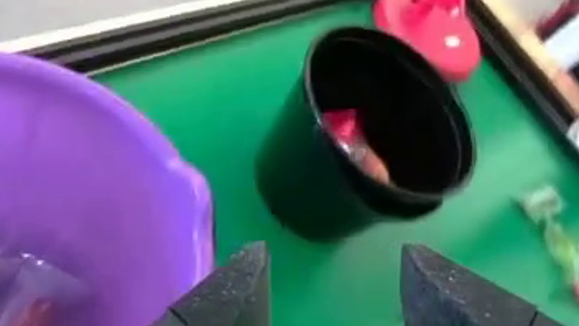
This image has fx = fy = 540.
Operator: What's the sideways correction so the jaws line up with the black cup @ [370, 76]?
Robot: 5.5 centimeters to the right to line up with the black cup.
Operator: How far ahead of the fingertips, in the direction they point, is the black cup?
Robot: Roughly 34.0 centimeters.
